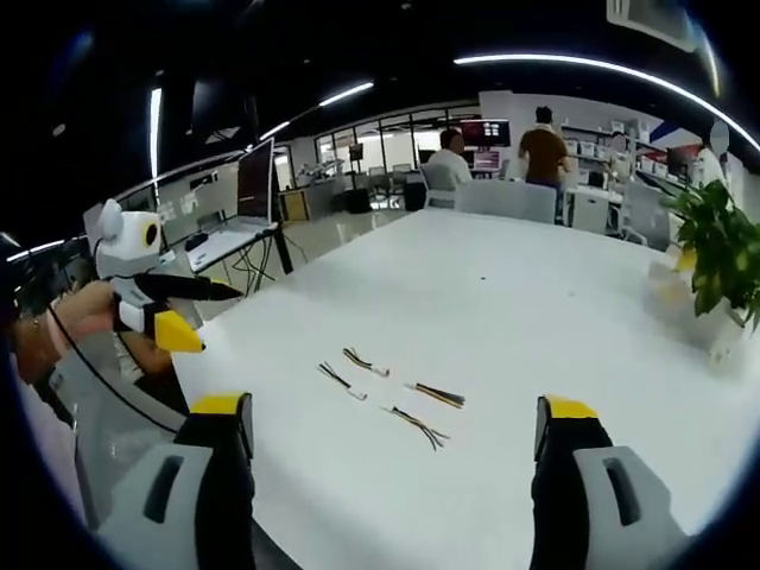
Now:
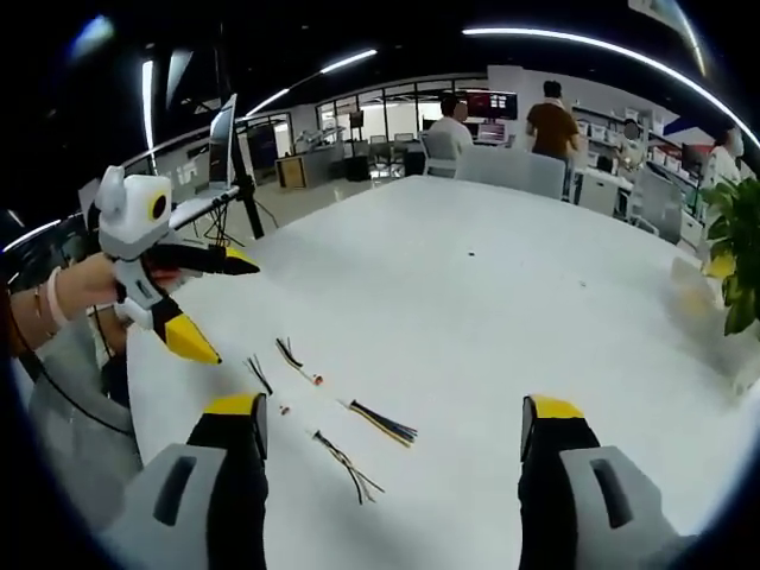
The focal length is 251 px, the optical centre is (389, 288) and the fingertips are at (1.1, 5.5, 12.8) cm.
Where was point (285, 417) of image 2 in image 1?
[365, 401]
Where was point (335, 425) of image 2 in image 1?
[407, 401]
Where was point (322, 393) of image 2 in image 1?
[391, 382]
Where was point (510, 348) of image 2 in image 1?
[522, 344]
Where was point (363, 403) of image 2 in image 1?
[424, 384]
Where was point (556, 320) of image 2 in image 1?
[555, 321]
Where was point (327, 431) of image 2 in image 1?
[401, 406]
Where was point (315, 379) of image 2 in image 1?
[385, 372]
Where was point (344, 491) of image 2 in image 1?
[420, 443]
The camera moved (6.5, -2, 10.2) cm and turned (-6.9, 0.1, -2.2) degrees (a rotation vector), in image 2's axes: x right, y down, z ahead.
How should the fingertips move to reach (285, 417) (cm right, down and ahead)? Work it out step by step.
Match in image 1: (365, 401)
Lens distortion: too large to triangulate
Depth by eye ≈ 20.5 cm
Right of the camera ≈ -10.1 cm
Down from the camera ≈ 12.6 cm
Offset = (right, down, depth) − fingertips = (-10.1, 12.6, 20.5) − (1.1, 5.5, 12.8) = (-11.2, 7.1, 7.7) cm
Would closing now pinch that exact spot? no
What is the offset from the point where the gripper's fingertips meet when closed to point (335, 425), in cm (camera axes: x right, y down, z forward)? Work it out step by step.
Match in image 1: (407, 401)
Lens distortion: too large to triangulate
Depth by eye ≈ 19.9 cm
Right of the camera ≈ -4.9 cm
Down from the camera ≈ 12.5 cm
Offset = (right, down, depth) − fingertips = (-4.9, 12.5, 19.9) − (1.1, 5.5, 12.8) = (-6.0, 7.0, 7.1) cm
Would closing now pinch that exact spot? no
